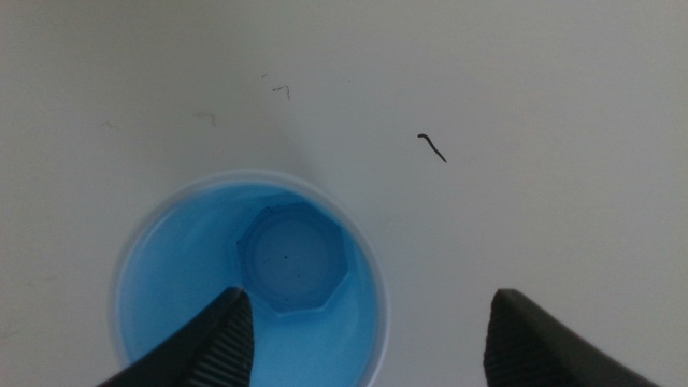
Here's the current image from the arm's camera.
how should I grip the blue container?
Pinch the rim gently with one finger inside and one outside.
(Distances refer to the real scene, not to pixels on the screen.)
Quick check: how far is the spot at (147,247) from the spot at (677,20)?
0.223 meters
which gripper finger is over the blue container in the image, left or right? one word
Left
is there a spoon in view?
No, no spoon
